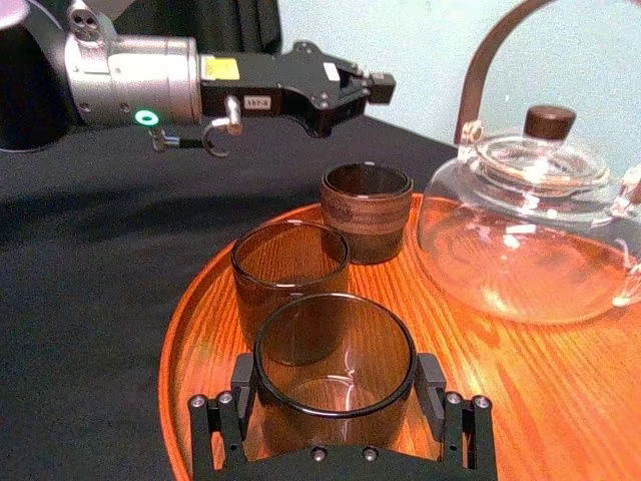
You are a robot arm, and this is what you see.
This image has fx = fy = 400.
**Find the distance between the spot at pixel x=273, y=129 and the camera.**
0.64 meters

**From the camera's viewpoint, is the spot at pixel x=554, y=348 closer in than the spot at pixel x=108, y=184?**
Yes

**Is the spot at pixel x=520, y=319 nearer to the point the photo was taken from than the spot at pixel x=281, y=158?**
Yes

**For my depth test, please say which of the spot at pixel x=477, y=19 and the spot at pixel x=277, y=70 is the farther object.**
The spot at pixel x=477, y=19

**how far between the spot at pixel x=554, y=348 and the spot at pixel x=277, y=70**
0.26 meters

